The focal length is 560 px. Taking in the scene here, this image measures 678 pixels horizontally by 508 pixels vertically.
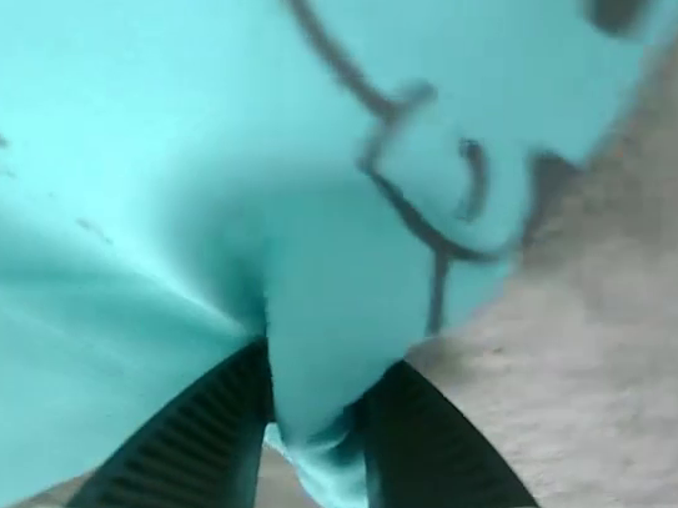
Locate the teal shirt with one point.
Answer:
[319, 146]

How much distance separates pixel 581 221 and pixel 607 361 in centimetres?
4.6

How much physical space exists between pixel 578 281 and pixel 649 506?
0.363 ft

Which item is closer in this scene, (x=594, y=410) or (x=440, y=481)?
(x=440, y=481)

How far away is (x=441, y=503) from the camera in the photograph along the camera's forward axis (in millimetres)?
81

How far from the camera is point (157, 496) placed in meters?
0.08

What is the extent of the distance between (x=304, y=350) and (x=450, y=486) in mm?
47

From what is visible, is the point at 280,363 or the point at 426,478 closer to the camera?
the point at 426,478

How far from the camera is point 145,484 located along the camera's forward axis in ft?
0.27

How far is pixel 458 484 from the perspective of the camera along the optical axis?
0.08 m

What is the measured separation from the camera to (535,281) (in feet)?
0.39

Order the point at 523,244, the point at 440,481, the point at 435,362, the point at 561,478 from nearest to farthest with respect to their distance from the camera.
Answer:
1. the point at 440,481
2. the point at 523,244
3. the point at 435,362
4. the point at 561,478

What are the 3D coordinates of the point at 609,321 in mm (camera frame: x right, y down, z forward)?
(63, 16, 129)

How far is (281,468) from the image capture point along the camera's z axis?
0.16m

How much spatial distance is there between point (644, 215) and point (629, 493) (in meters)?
0.11

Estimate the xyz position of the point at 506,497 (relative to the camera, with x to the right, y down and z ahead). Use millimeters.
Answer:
(24, 35, 81)

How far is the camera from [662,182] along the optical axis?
0.11 m

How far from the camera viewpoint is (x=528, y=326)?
0.13 metres
